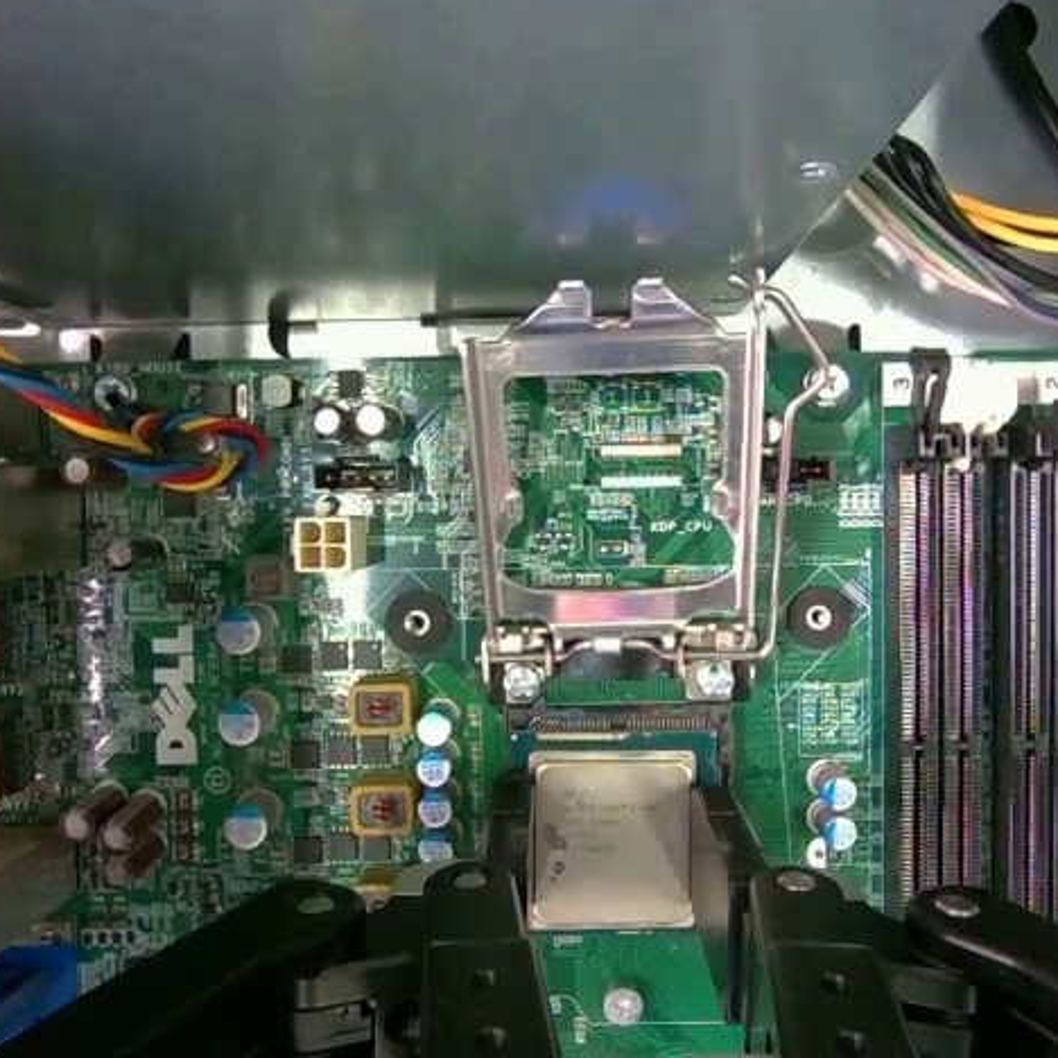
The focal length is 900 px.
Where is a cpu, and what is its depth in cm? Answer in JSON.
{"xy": [611, 837], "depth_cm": 15.9}
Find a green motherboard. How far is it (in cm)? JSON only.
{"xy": [202, 654], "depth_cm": 16.8}
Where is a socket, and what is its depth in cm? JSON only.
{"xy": [618, 722], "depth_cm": 16.5}
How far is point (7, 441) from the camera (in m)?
0.16
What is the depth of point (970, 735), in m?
0.17
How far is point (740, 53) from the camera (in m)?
0.07
